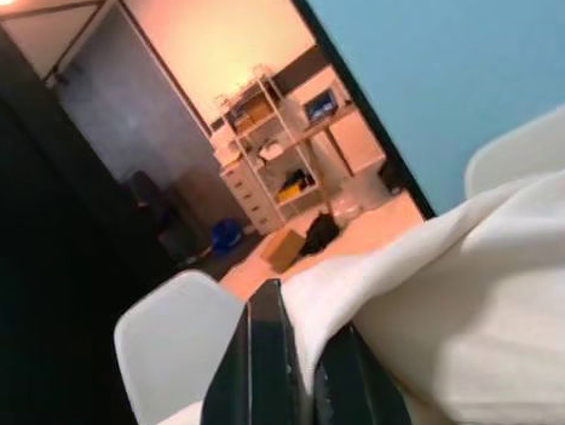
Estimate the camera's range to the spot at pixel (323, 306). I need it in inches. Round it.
3 in.

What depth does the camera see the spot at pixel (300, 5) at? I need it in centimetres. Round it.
90 cm.

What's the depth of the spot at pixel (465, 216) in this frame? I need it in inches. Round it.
4 in.

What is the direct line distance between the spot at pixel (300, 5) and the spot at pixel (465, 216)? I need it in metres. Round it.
0.88 m.

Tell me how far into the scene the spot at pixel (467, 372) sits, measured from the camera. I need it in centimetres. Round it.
9 cm.

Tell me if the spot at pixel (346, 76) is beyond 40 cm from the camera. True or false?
True.

